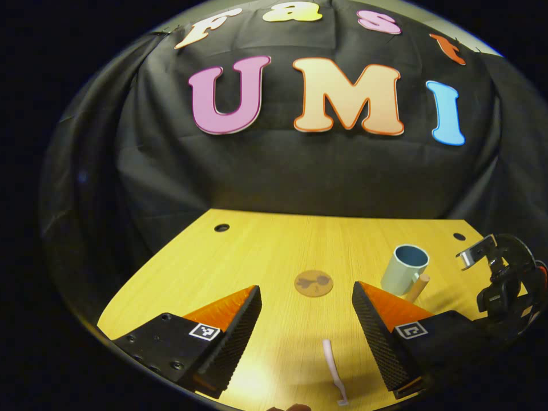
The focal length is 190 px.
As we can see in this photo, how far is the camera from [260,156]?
21.64 inches

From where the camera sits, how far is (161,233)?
0.77 meters

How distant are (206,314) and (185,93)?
2.281 feet

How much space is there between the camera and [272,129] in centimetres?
49.9

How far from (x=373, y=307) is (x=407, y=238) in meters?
0.49

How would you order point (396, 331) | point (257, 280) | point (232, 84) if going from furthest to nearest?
point (232, 84) > point (257, 280) > point (396, 331)

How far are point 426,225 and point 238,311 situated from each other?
28.45 inches

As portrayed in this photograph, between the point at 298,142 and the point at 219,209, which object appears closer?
the point at 298,142

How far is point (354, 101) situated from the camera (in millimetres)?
411

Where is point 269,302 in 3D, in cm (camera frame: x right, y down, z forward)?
(-1.5, 20.1, 29.4)

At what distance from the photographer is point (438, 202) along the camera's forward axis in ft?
1.63

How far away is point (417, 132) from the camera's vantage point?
405mm

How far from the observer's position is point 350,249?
0.41 meters

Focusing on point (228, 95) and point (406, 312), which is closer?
point (406, 312)

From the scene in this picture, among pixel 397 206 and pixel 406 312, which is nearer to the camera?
pixel 406 312

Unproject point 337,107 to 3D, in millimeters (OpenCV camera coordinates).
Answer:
(167, -323, 432)

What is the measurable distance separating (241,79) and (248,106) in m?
0.11

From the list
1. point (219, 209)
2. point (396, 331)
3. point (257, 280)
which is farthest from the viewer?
point (219, 209)

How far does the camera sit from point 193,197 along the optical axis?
2.210ft

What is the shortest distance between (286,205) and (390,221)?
0.39 metres

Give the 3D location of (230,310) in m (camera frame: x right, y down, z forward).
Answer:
(-0.032, 0.078, 0.101)

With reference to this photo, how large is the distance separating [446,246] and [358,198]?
367mm

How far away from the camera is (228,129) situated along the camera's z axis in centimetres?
51.4
